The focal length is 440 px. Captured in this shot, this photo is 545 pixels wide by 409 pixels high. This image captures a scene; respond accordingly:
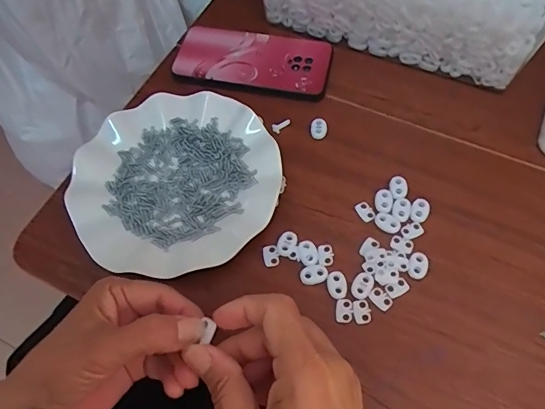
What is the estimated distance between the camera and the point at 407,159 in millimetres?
411

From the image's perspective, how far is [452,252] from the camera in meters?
0.369

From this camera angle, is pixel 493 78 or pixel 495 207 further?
pixel 493 78

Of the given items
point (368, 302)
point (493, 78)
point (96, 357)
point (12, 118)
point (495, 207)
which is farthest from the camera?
point (12, 118)

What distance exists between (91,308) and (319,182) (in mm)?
222

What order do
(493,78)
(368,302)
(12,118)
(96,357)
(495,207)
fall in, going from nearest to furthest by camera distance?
(96,357)
(368,302)
(495,207)
(493,78)
(12,118)

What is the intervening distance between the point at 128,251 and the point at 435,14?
0.346 meters

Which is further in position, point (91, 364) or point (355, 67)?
point (355, 67)

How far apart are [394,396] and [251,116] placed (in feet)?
0.899

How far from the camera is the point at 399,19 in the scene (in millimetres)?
428

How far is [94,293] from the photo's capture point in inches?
10.97

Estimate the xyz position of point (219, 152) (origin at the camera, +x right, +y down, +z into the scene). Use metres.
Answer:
(-0.050, -0.049, 0.412)

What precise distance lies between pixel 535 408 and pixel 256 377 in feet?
0.687

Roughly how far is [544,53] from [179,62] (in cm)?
35.4

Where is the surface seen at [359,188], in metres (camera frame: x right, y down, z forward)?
(0.080, -0.014, 0.403)

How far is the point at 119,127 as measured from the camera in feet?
1.376

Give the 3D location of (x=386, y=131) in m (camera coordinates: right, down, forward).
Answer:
(0.112, -0.072, 0.431)

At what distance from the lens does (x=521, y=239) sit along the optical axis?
376 mm

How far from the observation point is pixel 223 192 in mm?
398

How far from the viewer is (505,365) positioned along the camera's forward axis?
1.074ft

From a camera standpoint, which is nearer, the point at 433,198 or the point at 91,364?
the point at 91,364

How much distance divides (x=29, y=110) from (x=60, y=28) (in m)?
0.200

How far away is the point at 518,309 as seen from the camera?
0.346 metres
